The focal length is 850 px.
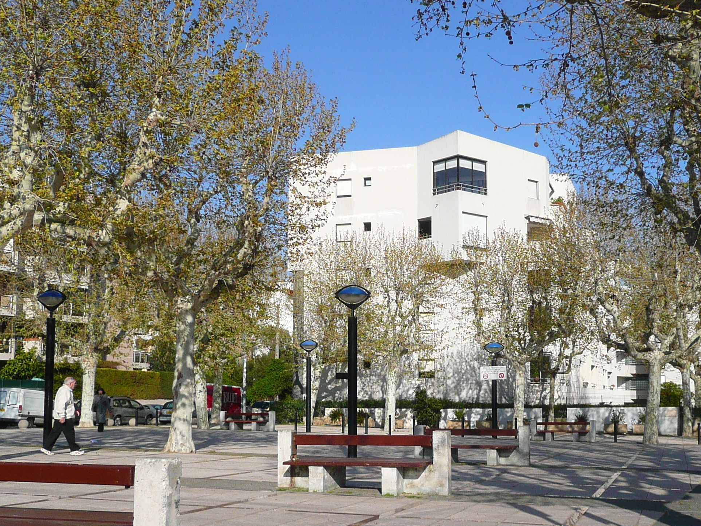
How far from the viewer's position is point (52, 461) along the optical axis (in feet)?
54.7

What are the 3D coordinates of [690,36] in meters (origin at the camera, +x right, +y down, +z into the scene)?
(4.08, -2.71, 10.04)

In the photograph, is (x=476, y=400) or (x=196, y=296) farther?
(x=476, y=400)

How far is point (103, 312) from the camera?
3381cm

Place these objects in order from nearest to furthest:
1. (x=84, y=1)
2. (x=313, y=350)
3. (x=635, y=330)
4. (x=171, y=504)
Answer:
1. (x=171, y=504)
2. (x=84, y=1)
3. (x=635, y=330)
4. (x=313, y=350)

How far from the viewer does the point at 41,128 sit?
691 inches

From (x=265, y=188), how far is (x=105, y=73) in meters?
4.31

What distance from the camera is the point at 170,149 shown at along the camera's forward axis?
1892 cm

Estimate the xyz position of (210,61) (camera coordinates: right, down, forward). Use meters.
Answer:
(-3.02, -4.36, 18.93)

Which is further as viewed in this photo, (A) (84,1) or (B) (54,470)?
(A) (84,1)

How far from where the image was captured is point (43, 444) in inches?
725

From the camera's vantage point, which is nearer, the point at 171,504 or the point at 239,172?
the point at 171,504

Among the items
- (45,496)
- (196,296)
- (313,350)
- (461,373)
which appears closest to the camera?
(45,496)

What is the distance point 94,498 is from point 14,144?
872cm

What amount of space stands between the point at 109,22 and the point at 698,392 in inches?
1298

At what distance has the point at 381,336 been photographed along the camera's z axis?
39.5m

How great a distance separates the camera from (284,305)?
4222 cm

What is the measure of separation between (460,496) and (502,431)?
7991 mm

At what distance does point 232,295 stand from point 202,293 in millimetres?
761

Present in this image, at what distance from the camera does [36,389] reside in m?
37.4

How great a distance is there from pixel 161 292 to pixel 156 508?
658 inches

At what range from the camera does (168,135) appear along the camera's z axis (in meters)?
18.3

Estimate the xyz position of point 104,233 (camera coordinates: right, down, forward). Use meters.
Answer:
(-4.92, -0.57, 17.46)
